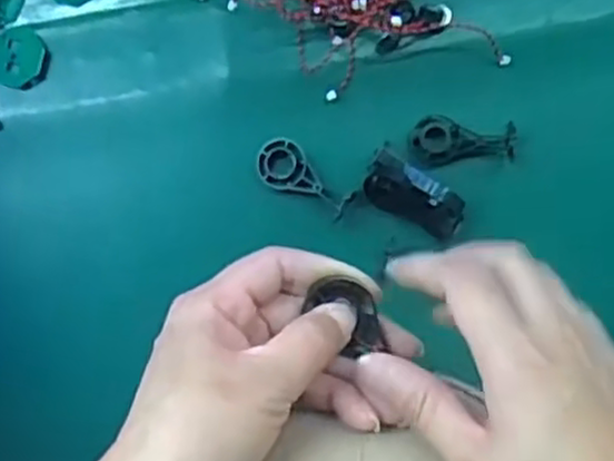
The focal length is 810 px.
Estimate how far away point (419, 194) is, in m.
0.48
